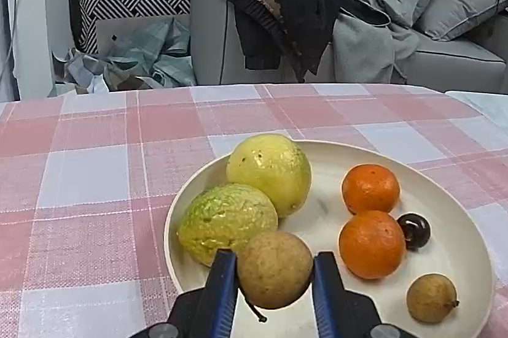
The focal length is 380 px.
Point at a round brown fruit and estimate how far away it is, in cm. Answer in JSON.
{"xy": [274, 278], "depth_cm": 11.1}
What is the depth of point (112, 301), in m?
0.186
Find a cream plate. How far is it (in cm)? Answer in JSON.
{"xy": [472, 228], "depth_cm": 22.6}
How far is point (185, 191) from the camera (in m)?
0.232
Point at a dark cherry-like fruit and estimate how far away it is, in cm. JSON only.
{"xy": [414, 231], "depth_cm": 23.1}
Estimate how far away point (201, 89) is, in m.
0.426
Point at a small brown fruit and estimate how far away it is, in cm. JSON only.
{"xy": [432, 299], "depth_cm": 17.9}
